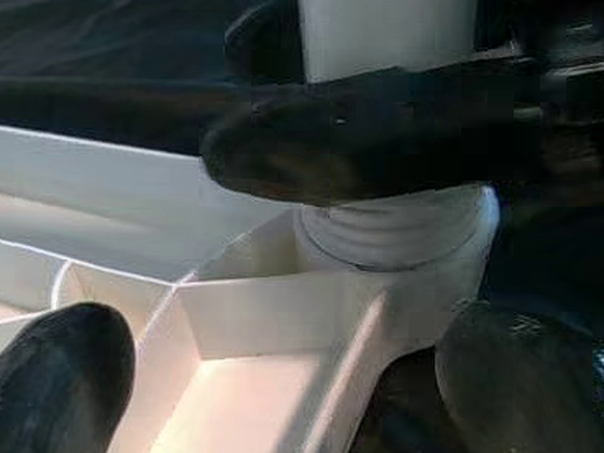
**Which one is more distant from the lens: point x=535, y=432 or point x=309, y=334?**
Point x=309, y=334

**Tell me the distance between the camera and point x=427, y=161.**
146 mm

**What is the depth value of point x=135, y=219?**
227 mm

**Distance of point x=404, y=68 from the lens?**
148 mm

**What's the z-distance of point x=407, y=302 from the camera?**
179 mm

**What depth does the camera see point x=76, y=102 at?**
320 mm

